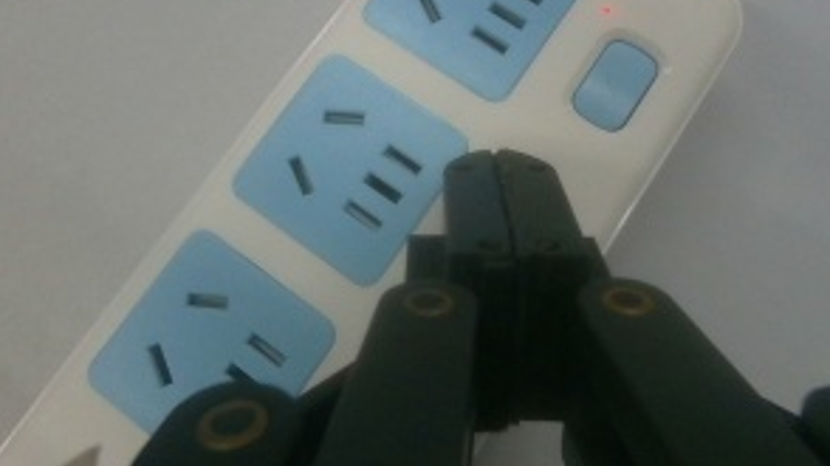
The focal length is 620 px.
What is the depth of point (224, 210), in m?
0.115
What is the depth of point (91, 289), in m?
0.143
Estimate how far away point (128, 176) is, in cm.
14.9
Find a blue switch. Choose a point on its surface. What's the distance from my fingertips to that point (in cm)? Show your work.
Where the fingertips would meet: at (488, 196), depth ≈ 11.2 cm
Blue switch: at (616, 83), depth ≈ 11.7 cm
Forward = object depth − fingertip depth = 11.7 − 11.2 = 0.5 cm
Right of the fingertips ≈ 2.5 cm
Down from the fingertips ≈ -2.1 cm
Straight-line distance = √(forward² + right² + down²) = √(0.5² + 2.5² + (-2.1)²) = 3.3 cm
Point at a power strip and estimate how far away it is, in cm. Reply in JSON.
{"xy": [382, 162], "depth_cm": 11.5}
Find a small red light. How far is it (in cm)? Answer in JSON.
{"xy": [605, 12], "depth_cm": 12.0}
